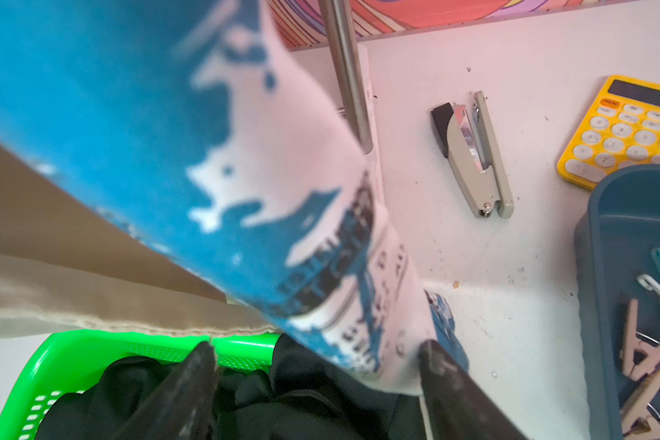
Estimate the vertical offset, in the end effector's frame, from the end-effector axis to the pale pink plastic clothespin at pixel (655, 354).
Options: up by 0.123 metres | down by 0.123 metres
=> down by 0.123 metres
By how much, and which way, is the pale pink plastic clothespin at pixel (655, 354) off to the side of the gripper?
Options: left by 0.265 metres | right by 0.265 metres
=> right by 0.265 metres
